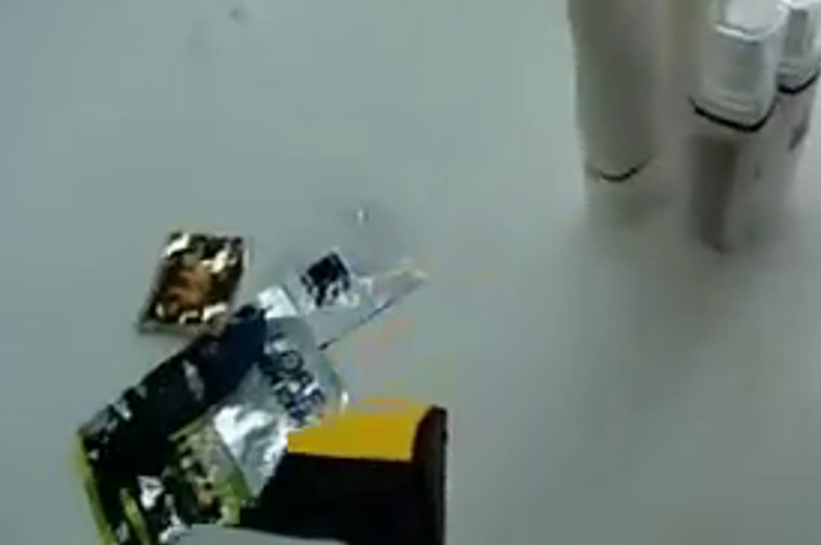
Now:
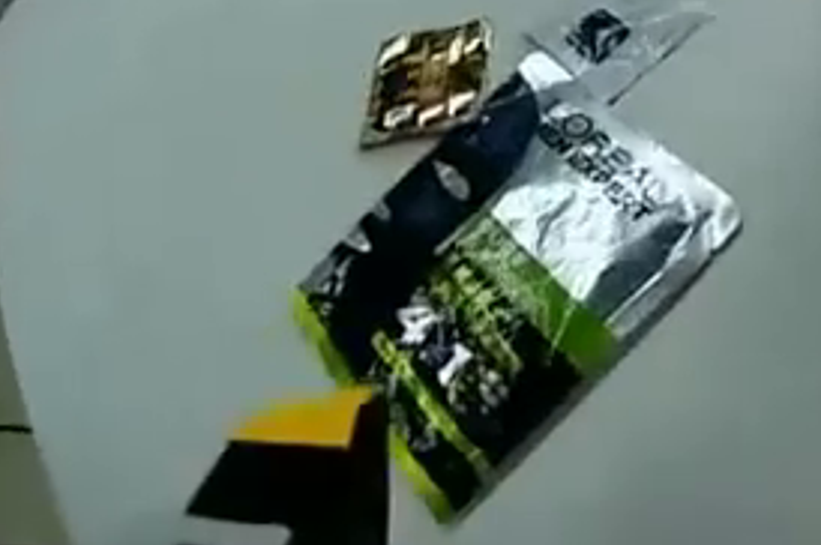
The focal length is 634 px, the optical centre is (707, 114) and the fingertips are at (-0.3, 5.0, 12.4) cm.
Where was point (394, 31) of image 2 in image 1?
[180, 229]
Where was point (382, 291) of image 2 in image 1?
[130, 459]
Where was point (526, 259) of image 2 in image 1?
[232, 467]
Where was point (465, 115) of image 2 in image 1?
[214, 324]
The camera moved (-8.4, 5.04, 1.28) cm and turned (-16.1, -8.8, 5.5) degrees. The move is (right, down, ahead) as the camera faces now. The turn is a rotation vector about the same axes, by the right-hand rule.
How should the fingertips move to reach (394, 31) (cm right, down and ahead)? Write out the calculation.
Match in image 1: (180, 229)
Lens distortion: too large to triangulate
Estimated depth ≈ 29.8 cm
Right of the camera ≈ -16.3 cm
Down from the camera ≈ -4.3 cm
From the fingertips = (right, down, depth) - fingertips = (-16.3, -4.3, 29.8) - (-0.3, 5.0, 12.4) = (-16.0, -9.3, 17.4) cm
Between the fingers? no
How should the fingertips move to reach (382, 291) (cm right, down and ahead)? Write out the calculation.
Match in image 1: (130, 459)
Lens distortion: too large to triangulate
Estimated depth ≈ 22.0 cm
Right of the camera ≈ -12.9 cm
Down from the camera ≈ 7.0 cm
From the fingertips = (right, down, depth) - fingertips = (-12.9, 7.0, 22.0) - (-0.3, 5.0, 12.4) = (-12.6, 2.0, 9.6) cm
Between the fingers? no
